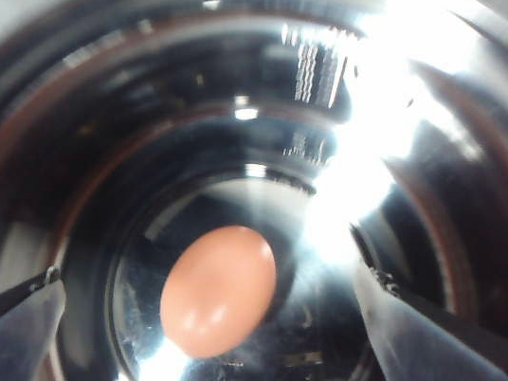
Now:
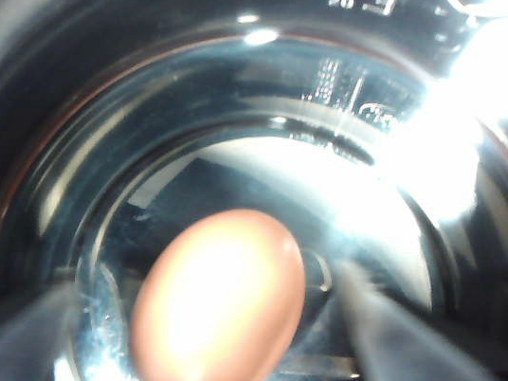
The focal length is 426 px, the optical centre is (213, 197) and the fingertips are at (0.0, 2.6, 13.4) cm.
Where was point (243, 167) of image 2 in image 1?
[232, 200]
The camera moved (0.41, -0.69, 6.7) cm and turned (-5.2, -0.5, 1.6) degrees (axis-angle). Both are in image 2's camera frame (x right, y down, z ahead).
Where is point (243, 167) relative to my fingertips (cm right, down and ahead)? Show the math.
Match in image 1: (232, 200)
Lens distortion: small
Corrected for the turn = (232, 200) rotated by (5.2, 0.5, -1.6) degrees = (235, 161)
Parallax in x = 235 − 243 = -8 px, too small to triangulate
Depth ≈ 17.6 cm
Right of the camera = (x − centre x) × depth / focal length = (243 − 213) × 17.6 / 426 = 1.2 cm
Down from the camera = (y − centre y) × depth / focal length = (167 − 197) × 17.6 / 426 = -1.2 cm
Offset = (right, down, depth) − fingertips = (1.2, -1.2, 17.6) − (0.0, 2.6, 13.4) = (1.2, -3.8, 4.2) cm
Is that point where the fingertips would close? no
